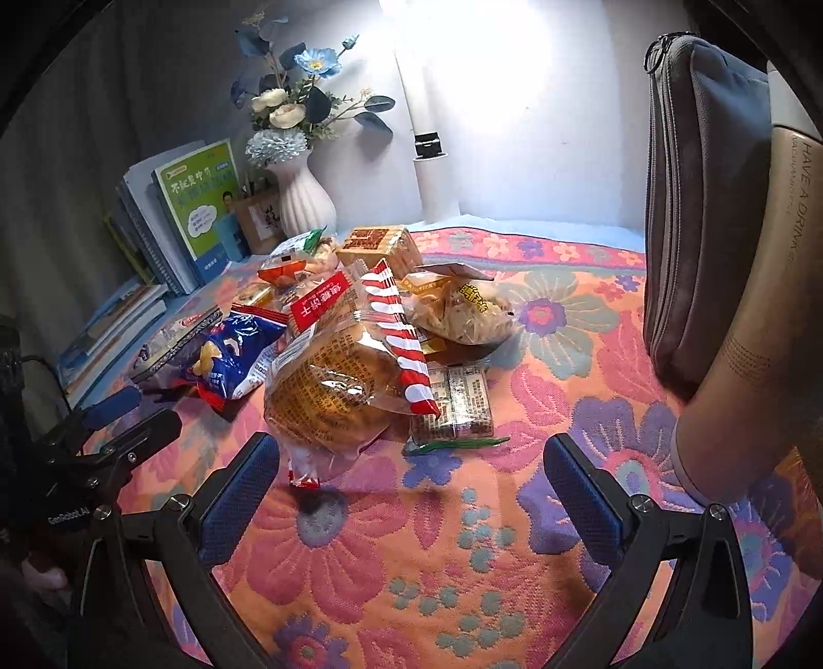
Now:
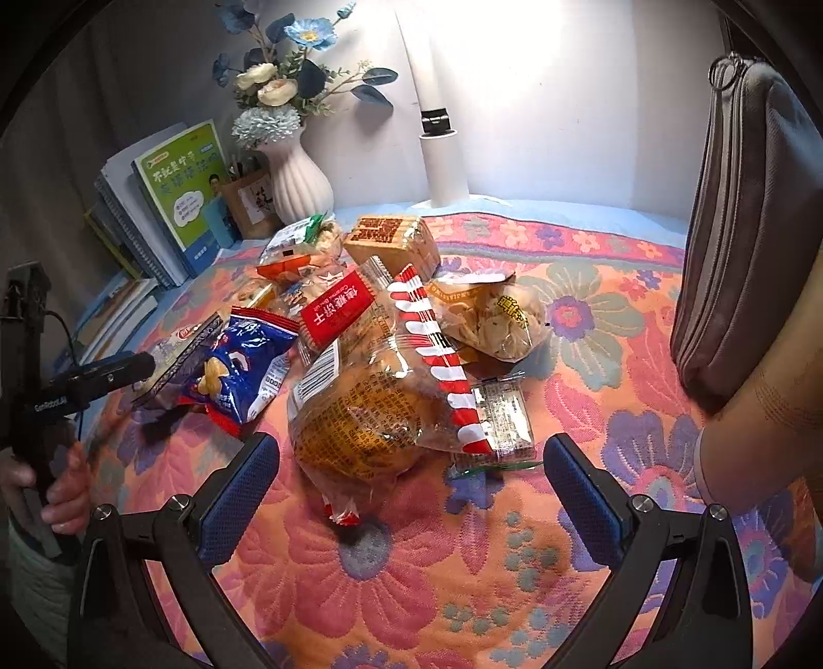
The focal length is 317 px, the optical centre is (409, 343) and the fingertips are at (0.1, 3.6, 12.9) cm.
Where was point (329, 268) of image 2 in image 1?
[323, 275]
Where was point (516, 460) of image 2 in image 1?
[472, 436]
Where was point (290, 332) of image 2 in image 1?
[280, 324]
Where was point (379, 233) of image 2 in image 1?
[367, 241]
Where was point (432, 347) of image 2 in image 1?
[393, 323]
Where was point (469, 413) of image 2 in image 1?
[418, 376]
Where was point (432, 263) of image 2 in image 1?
[414, 268]
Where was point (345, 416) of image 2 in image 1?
[308, 375]
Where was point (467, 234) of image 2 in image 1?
[451, 247]
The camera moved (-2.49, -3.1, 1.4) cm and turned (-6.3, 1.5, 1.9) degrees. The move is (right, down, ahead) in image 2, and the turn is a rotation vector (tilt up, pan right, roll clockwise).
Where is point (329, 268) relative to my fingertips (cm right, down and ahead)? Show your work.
In image 1: (323, 275)
Lens distortion: small
With the camera's turn undone = (323, 275) rotated by (6.3, -1.5, -1.9) degrees = (308, 240)
Shift in y = 240 - 268 = -28 px
Pixels from centre = 240 - 343 = -103 px
Depth = (focal length · move down - pixels from centre · move ahead) / shift = (317 · (-3.1) - (-103) · 1.4) / (-28) = (-982.7 - (-144.2)) / (-28) = -838.5 / (-28) = 29.9 cm
Right of the camera ≈ -7.8 cm
Down from the camera ≈ -7.4 cm
From the fingertips = (right, down, depth) - fingertips = (-7.8, -7.4, 29.9) - (0.1, 3.6, 12.9) = (-7.9, -11.0, 17.0) cm
Would closing now pinch that exact spot? no
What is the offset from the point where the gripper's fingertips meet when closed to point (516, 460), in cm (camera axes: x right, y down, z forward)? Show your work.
In image 1: (472, 436)
Lens distortion: too large to triangulate
Estimated depth ≈ 15.0 cm
Right of the camera ≈ 5.6 cm
Down from the camera ≈ 6.0 cm
From the fingertips = (right, down, depth) - fingertips = (5.6, 6.0, 15.0) - (0.1, 3.6, 12.9) = (5.5, 2.4, 2.1) cm
Would closing now pinch that exact spot? no
